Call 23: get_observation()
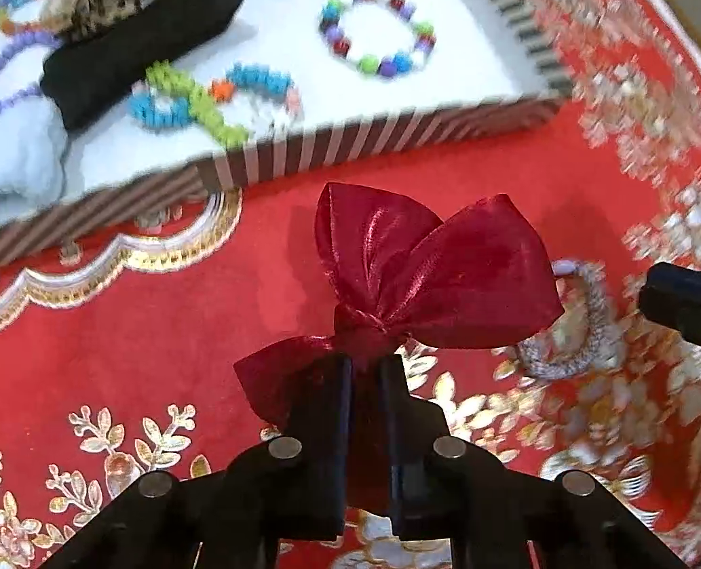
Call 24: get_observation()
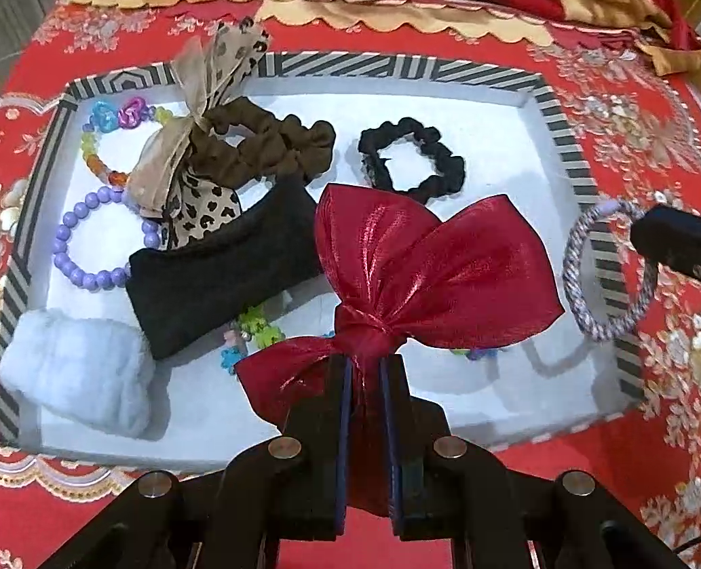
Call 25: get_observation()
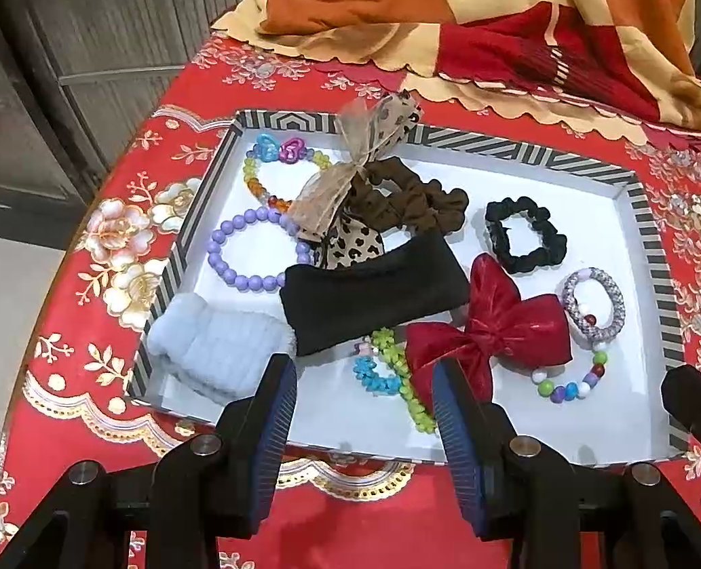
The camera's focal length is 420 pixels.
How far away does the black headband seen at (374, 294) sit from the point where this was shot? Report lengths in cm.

Looks like 23.7 cm.

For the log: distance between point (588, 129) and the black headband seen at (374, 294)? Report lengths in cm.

Roughly 30.3 cm.

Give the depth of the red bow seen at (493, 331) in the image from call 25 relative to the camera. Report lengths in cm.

The camera is 22.4 cm from the red bow seen at (493, 331) in the image from call 25.

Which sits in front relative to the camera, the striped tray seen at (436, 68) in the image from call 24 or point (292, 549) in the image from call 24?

Looks like point (292, 549) in the image from call 24.

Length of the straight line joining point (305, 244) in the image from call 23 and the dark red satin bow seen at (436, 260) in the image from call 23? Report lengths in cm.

They're about 6.6 cm apart.

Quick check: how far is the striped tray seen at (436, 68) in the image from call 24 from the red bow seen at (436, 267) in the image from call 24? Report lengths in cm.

Just about 18.4 cm.

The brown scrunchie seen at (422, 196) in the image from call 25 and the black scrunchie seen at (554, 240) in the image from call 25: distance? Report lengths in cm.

roughly 10.2 cm

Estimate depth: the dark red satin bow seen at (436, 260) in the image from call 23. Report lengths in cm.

The camera is 12.3 cm from the dark red satin bow seen at (436, 260) in the image from call 23.

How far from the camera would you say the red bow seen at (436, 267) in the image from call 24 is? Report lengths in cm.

Approximately 12.4 cm.

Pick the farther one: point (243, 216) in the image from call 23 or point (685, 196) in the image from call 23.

Point (685, 196) in the image from call 23 is more distant.

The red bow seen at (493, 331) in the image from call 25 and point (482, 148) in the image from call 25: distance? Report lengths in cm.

Looks like 15.0 cm.

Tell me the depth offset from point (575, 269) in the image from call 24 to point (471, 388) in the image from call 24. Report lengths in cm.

Roughly 5.7 cm farther from the camera.

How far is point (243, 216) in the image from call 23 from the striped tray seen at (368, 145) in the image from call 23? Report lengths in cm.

Close to 6.0 cm.

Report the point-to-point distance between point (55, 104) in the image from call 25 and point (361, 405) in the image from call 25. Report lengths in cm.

Estimated: 116.0 cm.

